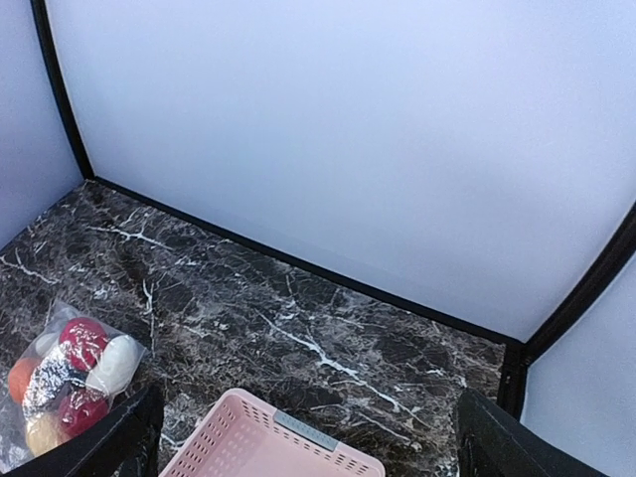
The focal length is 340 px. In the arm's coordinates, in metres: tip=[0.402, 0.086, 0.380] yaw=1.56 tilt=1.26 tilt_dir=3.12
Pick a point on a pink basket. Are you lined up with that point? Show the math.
Pink basket: at (245, 437)
Where the gripper would land if lowered straight down: below the picture
Gap right in the picture ≈ -0.074 m
Gap up in the picture ≈ 0.075 m
Picture right, in the arm's axes = (cos(yaw), sin(yaw)) = (cos(1.56), sin(1.56)) = (0.011, 1.000)
Picture up, in the arm's axes = (-sin(yaw), cos(yaw)) = (-1.000, 0.011)
Move = gap right × picture right + gap up × picture up = -0.074 × (0.011, 1.000) + 0.075 × (-1.000, 0.011) = (-0.076, -0.073) m
Goal = tip + move = (0.402, 0.086) + (-0.076, -0.073) = (0.326, 0.013) m
Length of the move = √((-0.076)² + (-0.073)²) = 0.105 m
Lined up (within 0.02 m)? 0.105 ≥ 0.02, so no
